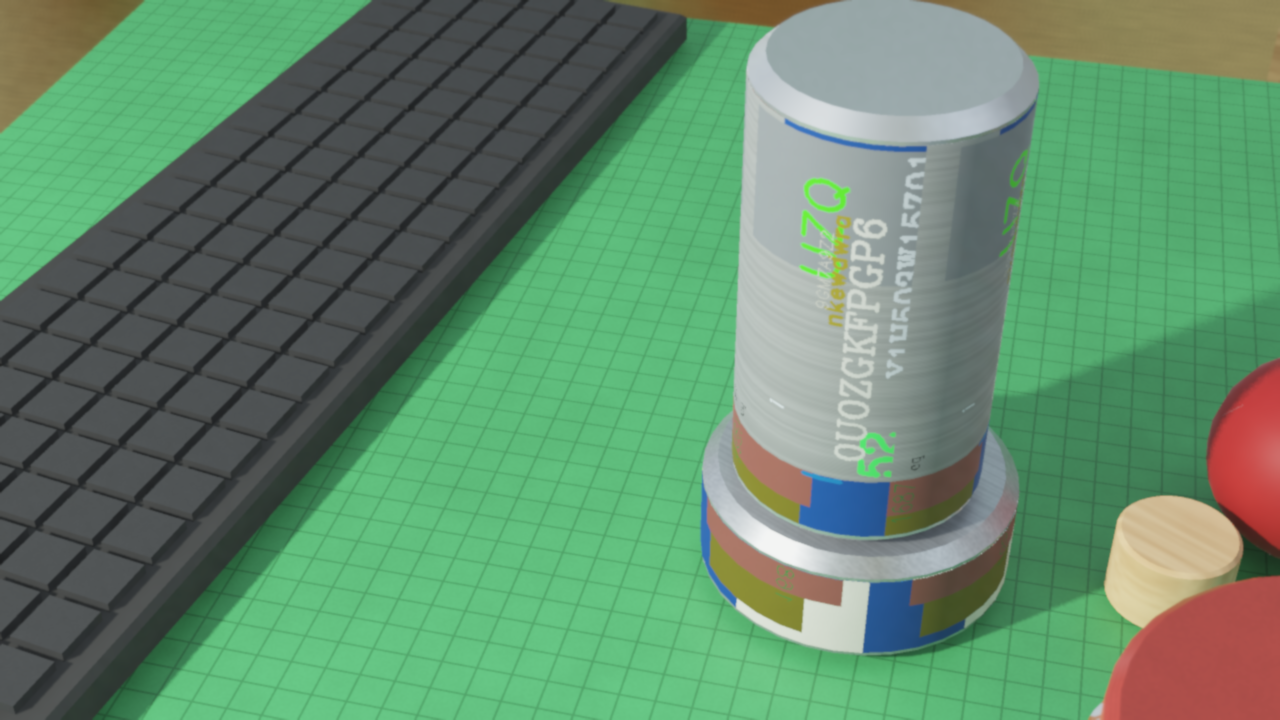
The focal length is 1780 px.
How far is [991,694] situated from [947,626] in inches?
0.81

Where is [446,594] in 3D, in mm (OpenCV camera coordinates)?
(-53, 64, 488)

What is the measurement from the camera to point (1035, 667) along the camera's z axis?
0.47m

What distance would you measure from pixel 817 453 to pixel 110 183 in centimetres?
34.2

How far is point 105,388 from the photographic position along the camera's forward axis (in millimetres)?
536

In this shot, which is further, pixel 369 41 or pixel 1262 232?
pixel 369 41

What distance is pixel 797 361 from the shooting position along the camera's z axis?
0.42m

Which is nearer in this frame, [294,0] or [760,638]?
[760,638]

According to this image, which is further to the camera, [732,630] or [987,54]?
[732,630]

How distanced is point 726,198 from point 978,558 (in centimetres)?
23.2

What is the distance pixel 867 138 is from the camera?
381 mm

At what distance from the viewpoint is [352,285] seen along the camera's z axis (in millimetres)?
578

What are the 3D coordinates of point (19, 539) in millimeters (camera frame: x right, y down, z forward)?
(-168, 49, 482)

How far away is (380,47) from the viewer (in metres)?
0.71

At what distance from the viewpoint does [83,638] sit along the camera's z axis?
1.489 feet

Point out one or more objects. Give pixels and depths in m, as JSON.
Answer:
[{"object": "can", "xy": [875, 261], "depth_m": 0.398}, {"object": "cylinder", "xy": [1168, 555], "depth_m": 0.467}]

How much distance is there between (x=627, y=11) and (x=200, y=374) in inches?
10.94

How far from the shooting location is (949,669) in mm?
465
